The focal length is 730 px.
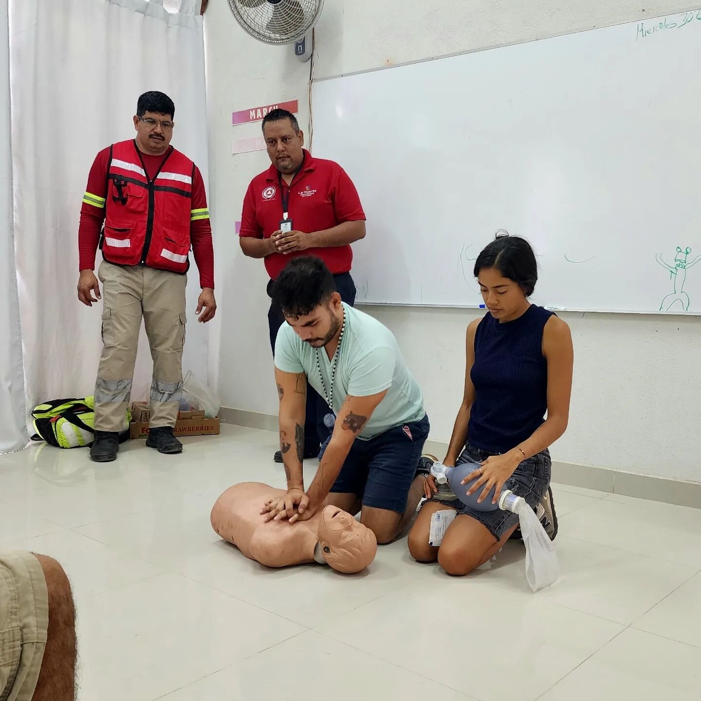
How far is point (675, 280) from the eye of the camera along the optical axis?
8.87 feet

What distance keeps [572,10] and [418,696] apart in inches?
103

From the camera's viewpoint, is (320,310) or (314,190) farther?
(314,190)

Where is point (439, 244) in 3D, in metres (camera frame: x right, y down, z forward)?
(0.40, -0.48, 3.31)

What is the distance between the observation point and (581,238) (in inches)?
114

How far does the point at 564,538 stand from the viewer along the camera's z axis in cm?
235

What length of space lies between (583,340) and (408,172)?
1.13m

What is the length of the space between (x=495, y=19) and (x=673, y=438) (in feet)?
6.15

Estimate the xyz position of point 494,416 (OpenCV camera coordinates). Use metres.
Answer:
(0.42, 0.19, 2.14)

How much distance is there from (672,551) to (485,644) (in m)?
0.95

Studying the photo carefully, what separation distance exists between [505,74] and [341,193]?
2.79 feet

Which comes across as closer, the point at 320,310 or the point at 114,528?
the point at 320,310

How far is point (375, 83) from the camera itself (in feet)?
11.5

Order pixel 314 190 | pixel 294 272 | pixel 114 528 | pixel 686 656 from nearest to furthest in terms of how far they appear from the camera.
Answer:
1. pixel 686 656
2. pixel 294 272
3. pixel 114 528
4. pixel 314 190

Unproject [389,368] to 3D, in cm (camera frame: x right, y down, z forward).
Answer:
(11, 5, 204)

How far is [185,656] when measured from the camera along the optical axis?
5.05ft

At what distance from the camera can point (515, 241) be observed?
6.40ft

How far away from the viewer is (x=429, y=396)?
343 cm

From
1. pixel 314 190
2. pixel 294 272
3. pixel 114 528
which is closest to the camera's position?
pixel 294 272

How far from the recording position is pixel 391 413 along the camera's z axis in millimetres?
2279

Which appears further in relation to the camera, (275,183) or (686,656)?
(275,183)

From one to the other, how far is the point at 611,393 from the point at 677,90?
115 cm

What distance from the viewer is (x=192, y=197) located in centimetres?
373
